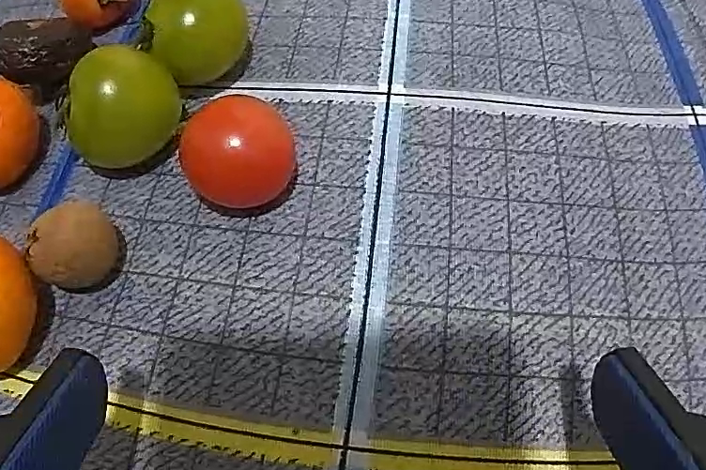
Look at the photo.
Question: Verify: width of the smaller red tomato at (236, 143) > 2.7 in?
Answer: no

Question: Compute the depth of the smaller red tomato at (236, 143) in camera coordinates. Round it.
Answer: ~6 in

